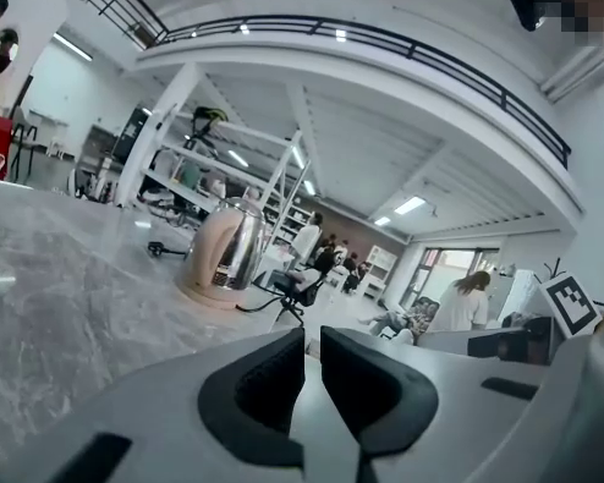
Input: How far is the spot at pixel (406, 153) located from the spot at pixel (386, 228) in feet?
Output: Approximately 10.3 feet
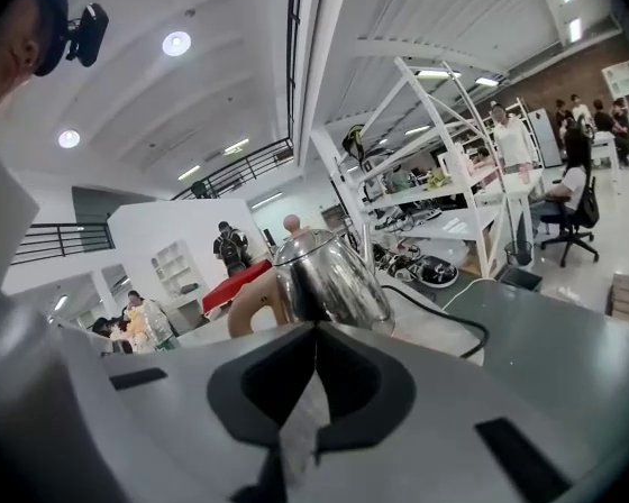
Input: How far is the spot at pixel (330, 165) located from the spot at pixel (320, 211) in feet?
Output: Approximately 12.1 feet
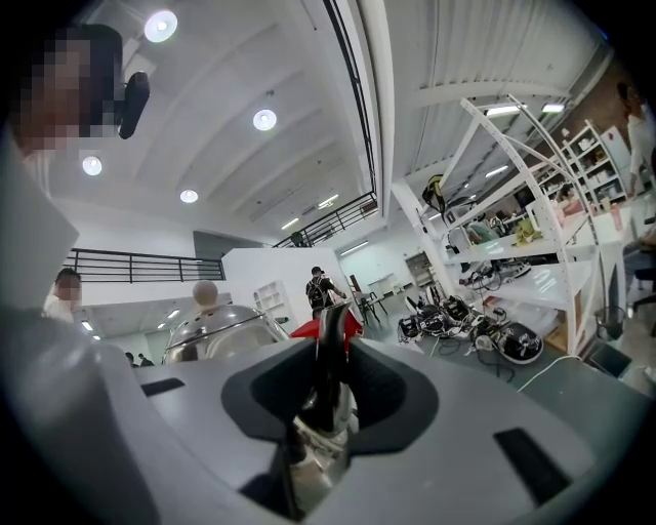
Input: How far is the spot at pixel (459, 172) located from the spot at pixel (214, 246) in feet?
Output: Approximately 24.6 feet
